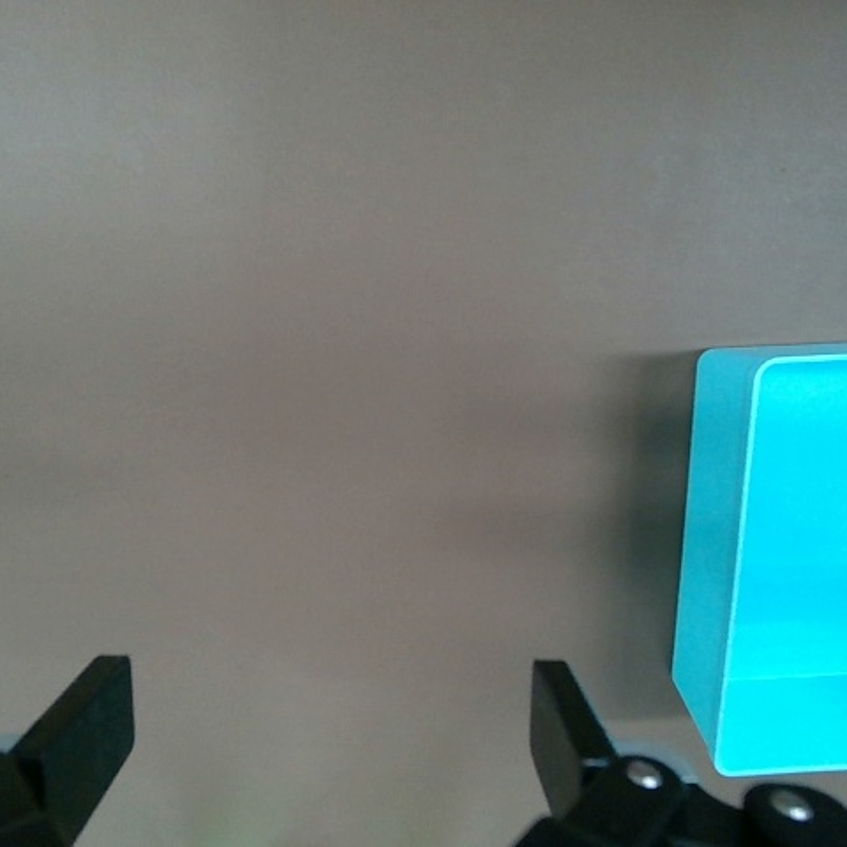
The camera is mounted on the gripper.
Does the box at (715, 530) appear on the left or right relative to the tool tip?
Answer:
Right for the box at (715, 530).
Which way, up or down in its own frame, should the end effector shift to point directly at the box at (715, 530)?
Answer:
The gripper should go down.
